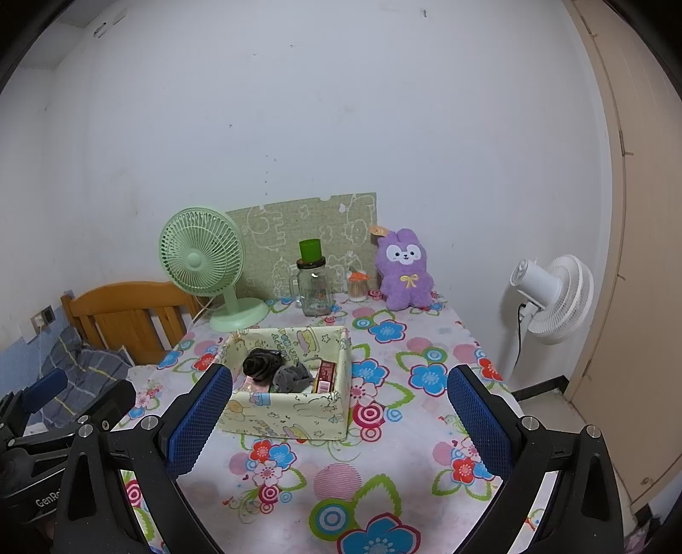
i need the depth for pixel <440, 241>
(Unit: cm)

Roughly 72.6 cm from the viewpoint.

Which is nearest the camera out of pixel <392, 311> and pixel <459, 249>?

Pixel <392, 311> is in front.

For this photo, is pixel <126, 261> or pixel <223, 440> closer to the camera?

Pixel <223, 440>, by the look of it.

Compare the depth of pixel <348, 163> and pixel <423, 482>. Which is farther?

Pixel <348, 163> is more distant.

What's the 3D distance pixel <423, 482> to pixel <392, 311> in cm?

Close to 43.8 cm.

How long would a straight line from pixel <440, 241> to pixel <348, 163> be in cm?

Somewhere around 34.4 cm.

What's the spatial distance between pixel <459, 249> and pixel <126, 261> in cm?

My estimate is 115.1 cm.

